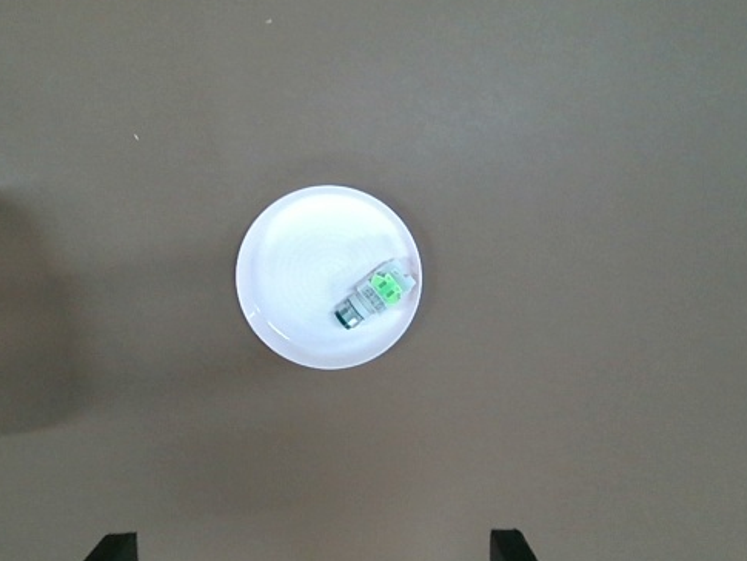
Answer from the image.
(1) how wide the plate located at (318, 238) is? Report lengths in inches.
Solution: Approx. 7.3 inches.
